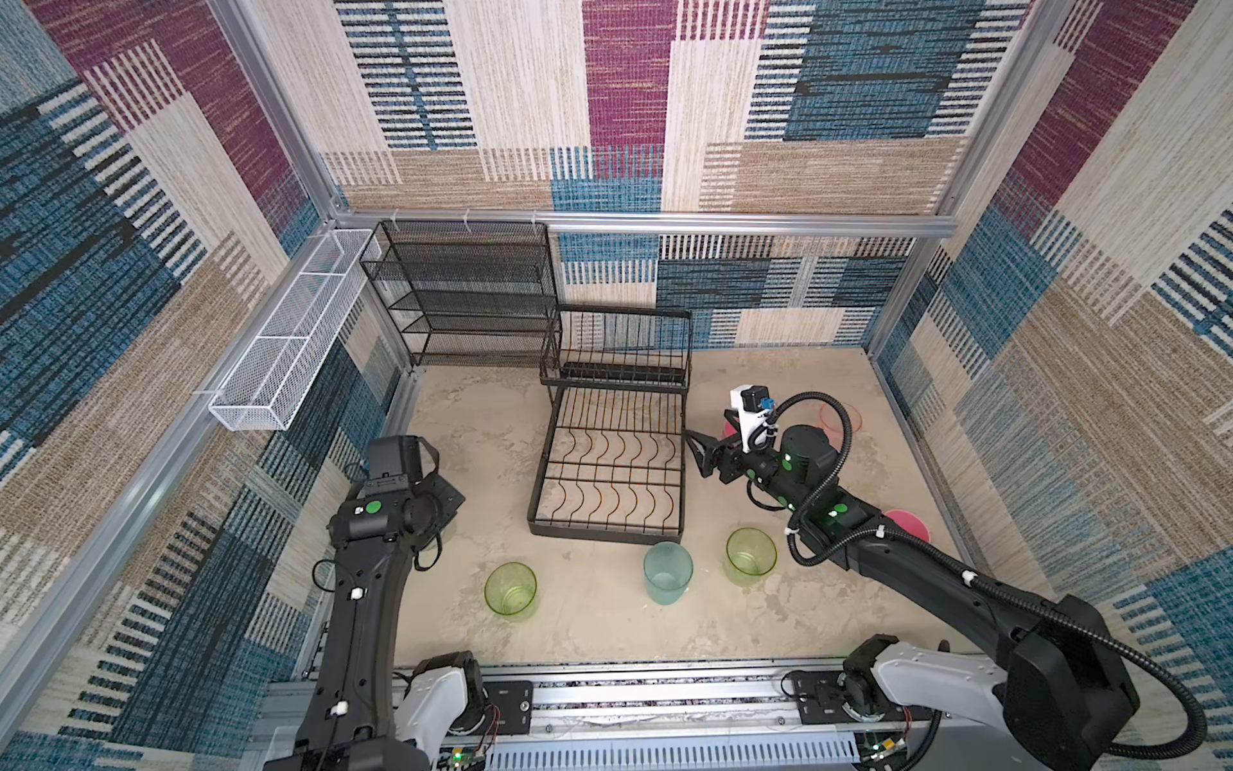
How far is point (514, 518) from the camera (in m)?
0.961
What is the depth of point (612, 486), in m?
0.969
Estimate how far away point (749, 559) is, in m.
0.895
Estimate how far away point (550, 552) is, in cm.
90.7
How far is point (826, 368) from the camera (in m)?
1.208
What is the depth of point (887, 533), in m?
0.560
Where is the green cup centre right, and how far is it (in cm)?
(751, 552), 89.7 cm
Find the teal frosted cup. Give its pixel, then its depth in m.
(669, 570), 0.862 m
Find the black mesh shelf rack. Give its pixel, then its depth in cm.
(462, 292), 112.8 cm
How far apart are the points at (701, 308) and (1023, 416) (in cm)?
65.4
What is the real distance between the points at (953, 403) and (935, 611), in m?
0.620
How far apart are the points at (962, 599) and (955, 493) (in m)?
0.622
